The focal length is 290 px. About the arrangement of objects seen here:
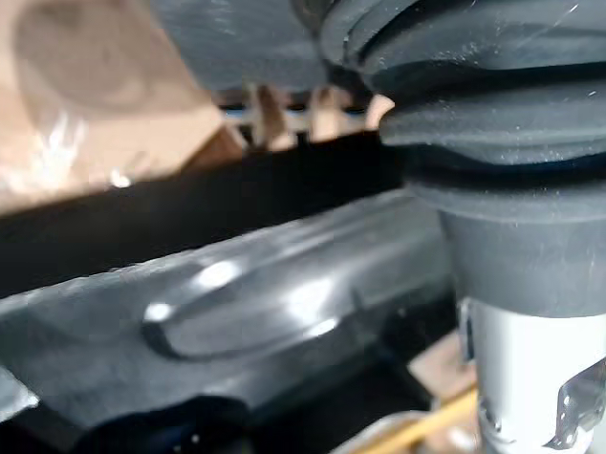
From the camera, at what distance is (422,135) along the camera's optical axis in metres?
0.066

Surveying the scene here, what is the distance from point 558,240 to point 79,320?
0.656 ft

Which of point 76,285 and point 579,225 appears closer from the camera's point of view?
point 579,225

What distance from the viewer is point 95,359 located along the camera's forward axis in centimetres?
16.7

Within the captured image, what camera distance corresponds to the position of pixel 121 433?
0.684ft

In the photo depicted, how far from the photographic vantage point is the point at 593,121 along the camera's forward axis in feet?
0.159

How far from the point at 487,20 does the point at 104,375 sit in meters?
0.231

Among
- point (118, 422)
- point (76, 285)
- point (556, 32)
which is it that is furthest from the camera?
point (118, 422)

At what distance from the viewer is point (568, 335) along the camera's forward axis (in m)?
0.079

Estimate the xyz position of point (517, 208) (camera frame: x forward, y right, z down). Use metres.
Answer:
(0.059, 0.045, -0.004)

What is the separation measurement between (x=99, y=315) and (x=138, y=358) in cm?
4.2

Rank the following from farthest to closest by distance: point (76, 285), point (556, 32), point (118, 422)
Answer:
point (118, 422) > point (76, 285) > point (556, 32)

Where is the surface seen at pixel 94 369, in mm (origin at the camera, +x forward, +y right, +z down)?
(170, -122, 83)

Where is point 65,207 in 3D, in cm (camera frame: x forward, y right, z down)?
(15.5, -12.3, -1.0)

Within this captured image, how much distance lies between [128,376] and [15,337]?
6.2cm

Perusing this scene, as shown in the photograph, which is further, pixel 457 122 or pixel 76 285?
pixel 76 285

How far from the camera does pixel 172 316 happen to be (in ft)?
0.562

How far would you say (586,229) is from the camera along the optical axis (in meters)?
0.066

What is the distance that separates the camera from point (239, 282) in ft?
0.597

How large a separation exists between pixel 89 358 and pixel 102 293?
5.0cm

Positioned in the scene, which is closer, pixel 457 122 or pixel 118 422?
pixel 457 122

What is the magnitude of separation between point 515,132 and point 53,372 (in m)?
0.233

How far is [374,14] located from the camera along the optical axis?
57 mm
